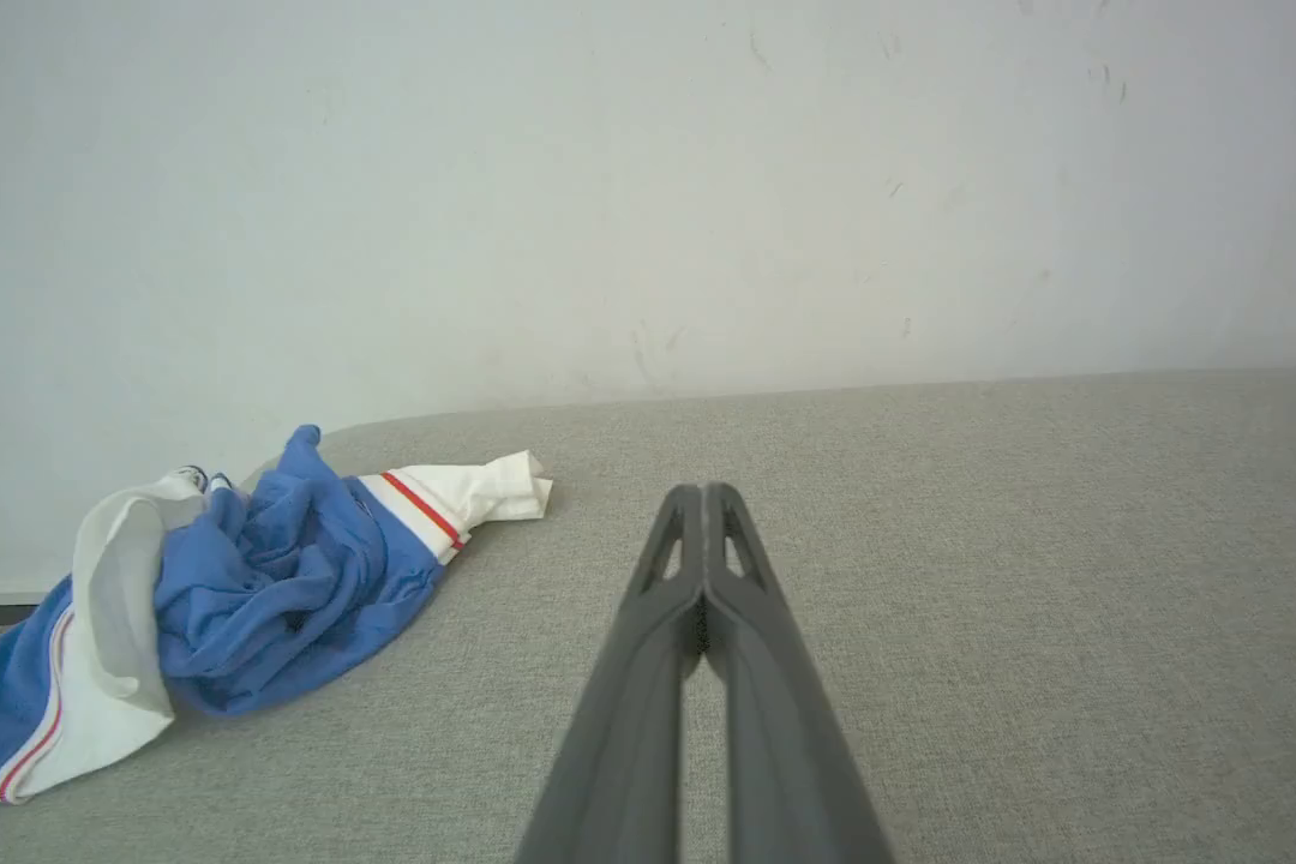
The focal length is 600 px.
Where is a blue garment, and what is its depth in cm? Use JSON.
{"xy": [259, 625], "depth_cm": 23.4}
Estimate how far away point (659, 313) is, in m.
0.58
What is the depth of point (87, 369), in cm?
58.6
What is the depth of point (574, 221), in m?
0.53
